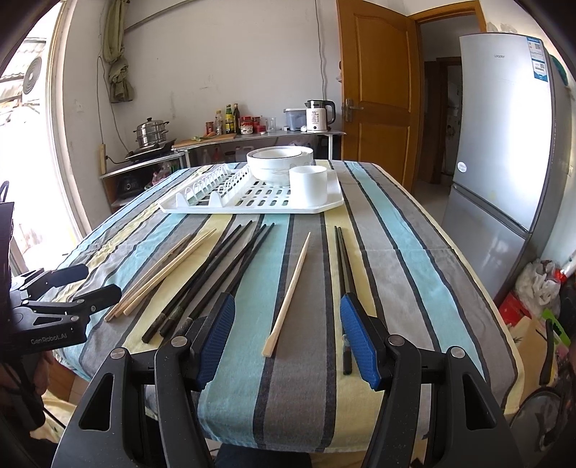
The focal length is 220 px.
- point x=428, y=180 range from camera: 271 cm.
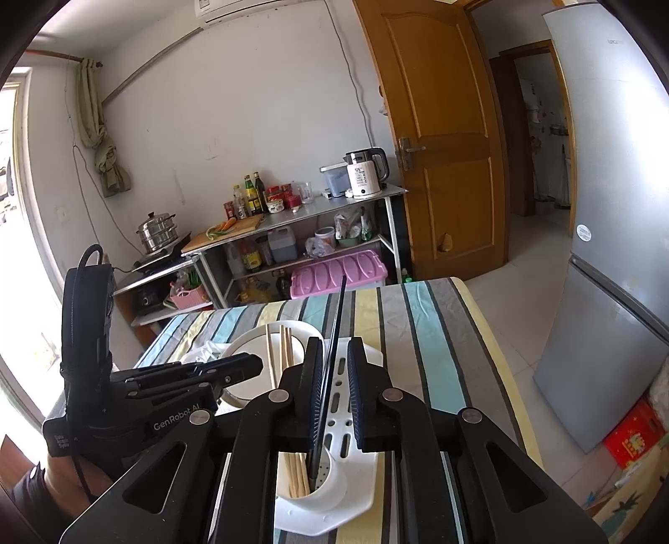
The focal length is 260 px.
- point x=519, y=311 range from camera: 123 cm.
